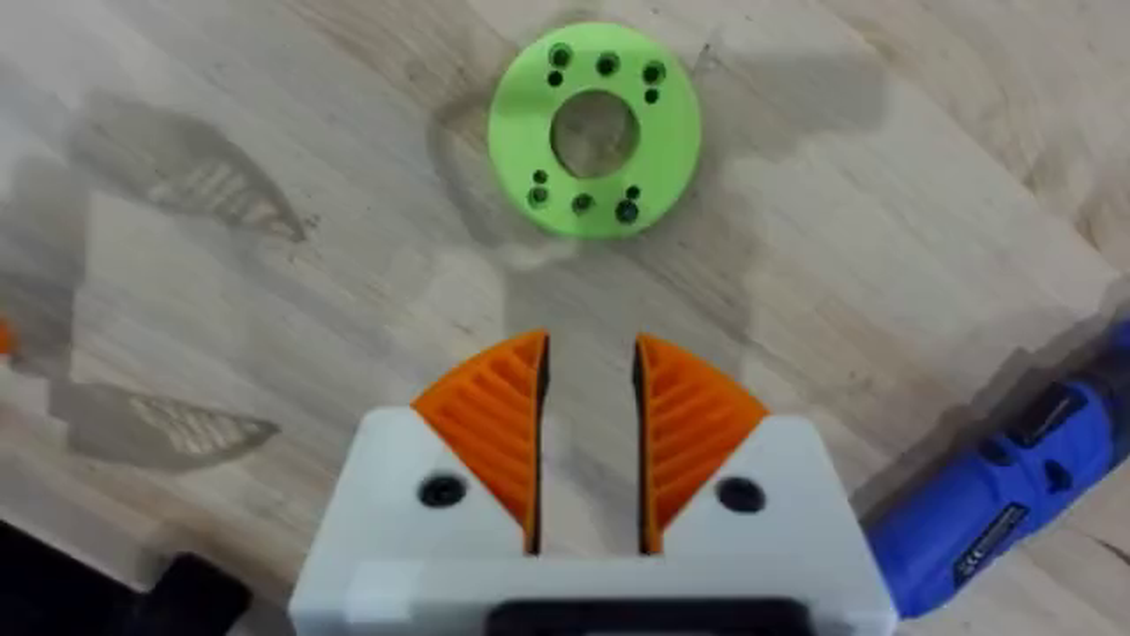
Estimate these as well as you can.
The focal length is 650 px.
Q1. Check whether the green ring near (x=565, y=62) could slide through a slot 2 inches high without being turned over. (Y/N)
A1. Y.

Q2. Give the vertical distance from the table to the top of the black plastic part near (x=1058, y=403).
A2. 1.2 inches.

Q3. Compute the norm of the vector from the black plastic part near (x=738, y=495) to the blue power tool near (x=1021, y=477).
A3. 10.7 inches.

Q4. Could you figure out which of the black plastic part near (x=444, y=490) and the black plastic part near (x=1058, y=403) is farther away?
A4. The black plastic part near (x=1058, y=403).

